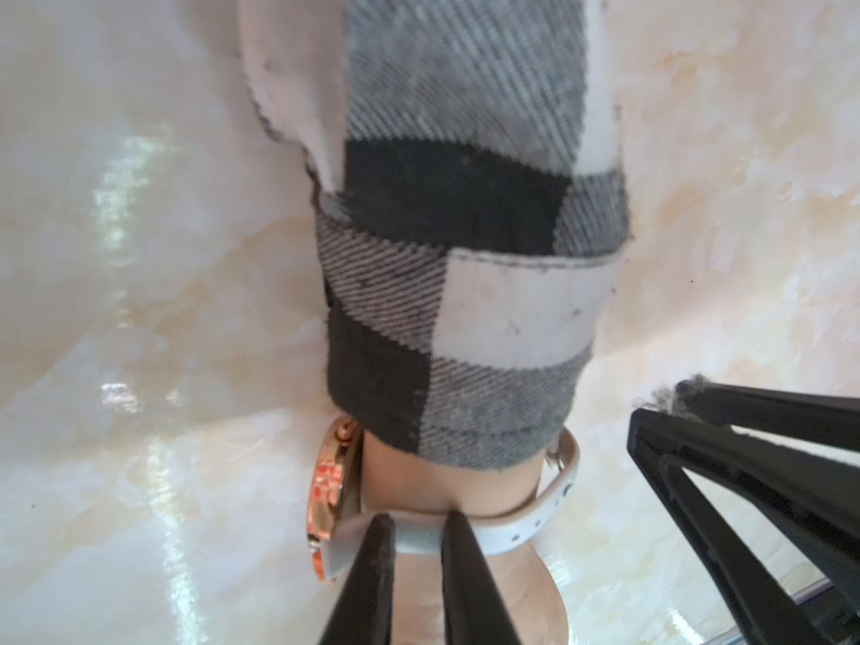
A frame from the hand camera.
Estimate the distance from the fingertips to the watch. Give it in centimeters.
2.0
